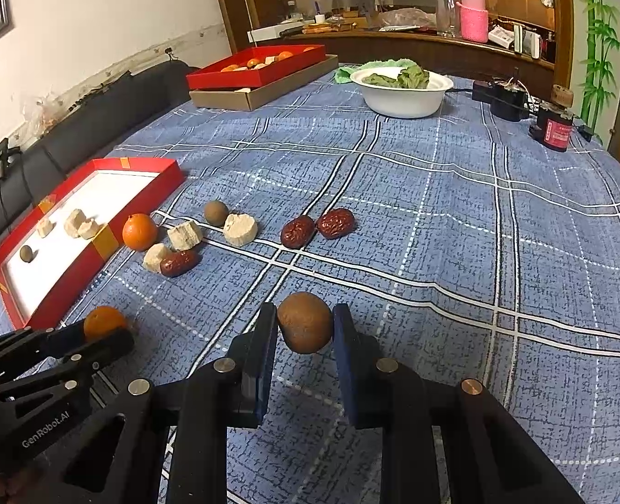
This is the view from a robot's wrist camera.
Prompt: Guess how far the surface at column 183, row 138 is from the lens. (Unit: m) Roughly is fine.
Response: ~0.42 metres

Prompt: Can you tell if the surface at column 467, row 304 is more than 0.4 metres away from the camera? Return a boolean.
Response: false

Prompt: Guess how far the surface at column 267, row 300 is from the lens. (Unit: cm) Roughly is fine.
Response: ~18 centimetres

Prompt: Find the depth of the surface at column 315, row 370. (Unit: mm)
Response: ~142 millimetres

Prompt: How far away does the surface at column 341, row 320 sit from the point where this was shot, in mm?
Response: ~107 millimetres

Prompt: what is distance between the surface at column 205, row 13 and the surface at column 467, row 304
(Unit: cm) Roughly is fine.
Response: ~190 centimetres

